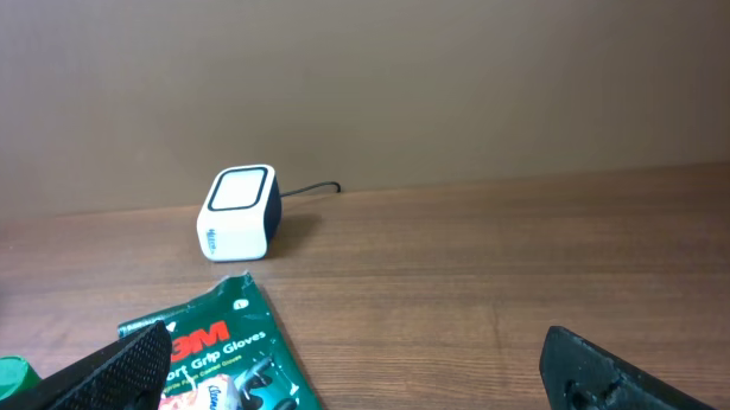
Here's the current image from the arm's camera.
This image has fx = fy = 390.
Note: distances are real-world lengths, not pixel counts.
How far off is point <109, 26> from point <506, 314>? About 65.2 cm.
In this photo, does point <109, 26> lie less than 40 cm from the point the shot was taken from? No.
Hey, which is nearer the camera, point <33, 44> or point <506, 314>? Point <506, 314>.
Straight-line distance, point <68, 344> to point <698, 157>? About 84.1 cm.
